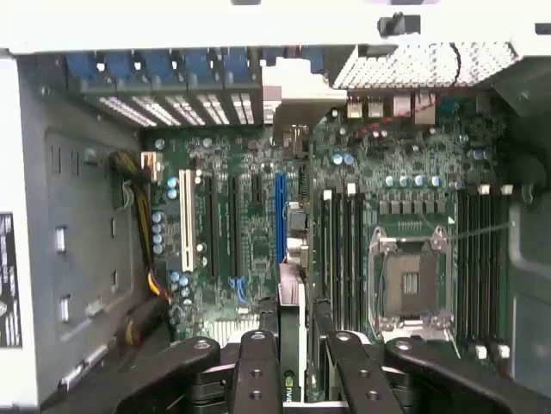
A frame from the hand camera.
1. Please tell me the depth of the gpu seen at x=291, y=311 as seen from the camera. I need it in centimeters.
Approximately 13.8cm
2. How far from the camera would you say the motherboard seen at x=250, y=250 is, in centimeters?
Approximately 30.5cm
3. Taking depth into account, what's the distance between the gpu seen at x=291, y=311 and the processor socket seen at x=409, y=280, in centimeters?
Approximately 20.5cm
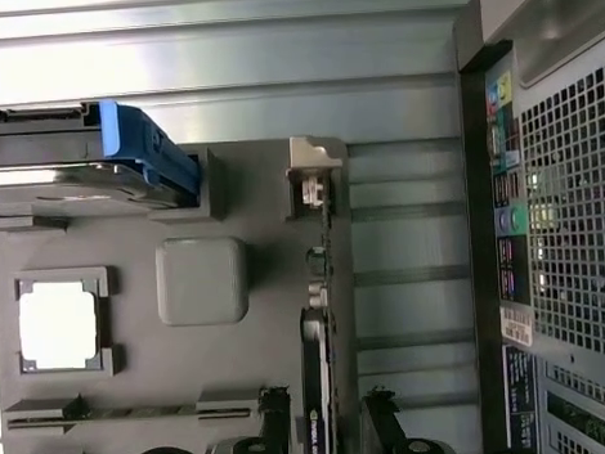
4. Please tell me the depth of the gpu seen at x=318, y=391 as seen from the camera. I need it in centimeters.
Approximately 22.9cm
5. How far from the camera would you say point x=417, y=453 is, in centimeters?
Approximately 10.2cm
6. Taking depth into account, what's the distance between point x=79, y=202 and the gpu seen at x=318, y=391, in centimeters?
Approximately 13.5cm
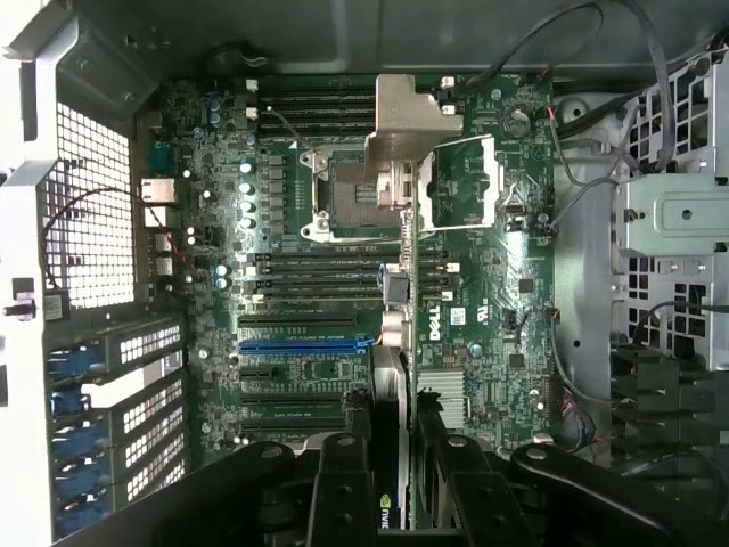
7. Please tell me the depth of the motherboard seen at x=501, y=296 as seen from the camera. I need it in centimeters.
Approximately 34.6cm
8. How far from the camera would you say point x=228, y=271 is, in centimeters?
Approximately 34.4cm
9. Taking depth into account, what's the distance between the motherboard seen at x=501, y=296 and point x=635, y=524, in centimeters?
Approximately 27.5cm
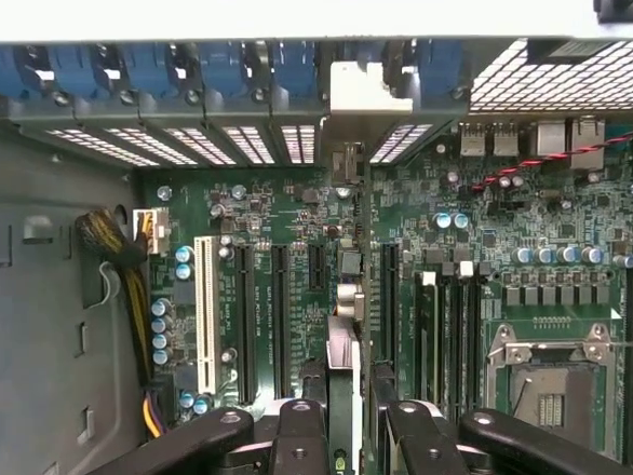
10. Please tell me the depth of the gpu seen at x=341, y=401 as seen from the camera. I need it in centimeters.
Approximately 13.4cm
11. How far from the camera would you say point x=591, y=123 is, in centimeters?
Approximately 21.2cm
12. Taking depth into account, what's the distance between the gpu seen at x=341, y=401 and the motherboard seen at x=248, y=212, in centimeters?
Approximately 13.7cm
